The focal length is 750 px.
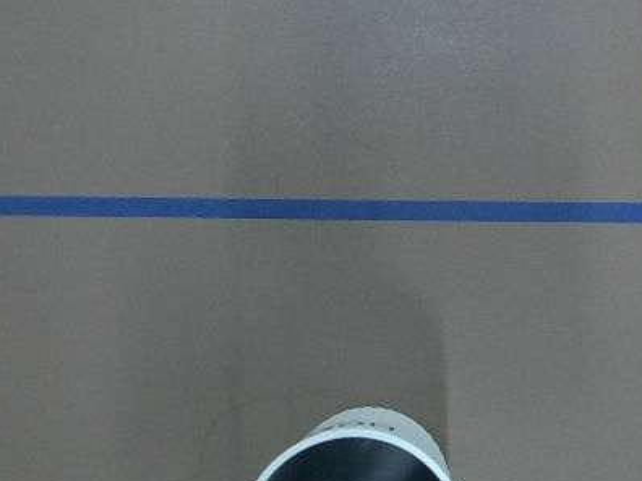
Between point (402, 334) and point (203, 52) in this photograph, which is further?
point (203, 52)

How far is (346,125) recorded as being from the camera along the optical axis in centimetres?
38.4

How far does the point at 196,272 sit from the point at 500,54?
19.0 cm

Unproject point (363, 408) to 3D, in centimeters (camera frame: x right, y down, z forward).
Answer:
(2.1, 8.2, 36.2)

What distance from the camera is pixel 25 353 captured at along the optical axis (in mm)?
392

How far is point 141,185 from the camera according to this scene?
1.291ft

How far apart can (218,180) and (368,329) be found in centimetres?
10.8

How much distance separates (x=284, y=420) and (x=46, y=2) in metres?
0.249

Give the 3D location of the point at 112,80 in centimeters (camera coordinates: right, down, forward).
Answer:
(-10.6, -8.2, 40.1)

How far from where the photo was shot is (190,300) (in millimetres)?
384

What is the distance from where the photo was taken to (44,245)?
396 millimetres

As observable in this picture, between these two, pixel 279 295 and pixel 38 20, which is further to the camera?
pixel 38 20

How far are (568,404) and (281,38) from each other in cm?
23.5

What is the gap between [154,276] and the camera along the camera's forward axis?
0.388 metres

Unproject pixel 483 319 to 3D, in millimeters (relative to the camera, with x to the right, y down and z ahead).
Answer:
(81, 39, 365)

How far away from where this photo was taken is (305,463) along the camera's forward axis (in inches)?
14.40

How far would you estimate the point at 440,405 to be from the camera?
0.364 m

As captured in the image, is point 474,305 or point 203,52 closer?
point 474,305

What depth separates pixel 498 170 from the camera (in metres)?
0.372

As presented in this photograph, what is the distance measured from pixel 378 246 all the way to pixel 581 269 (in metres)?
0.102

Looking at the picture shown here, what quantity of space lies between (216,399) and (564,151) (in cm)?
21.4
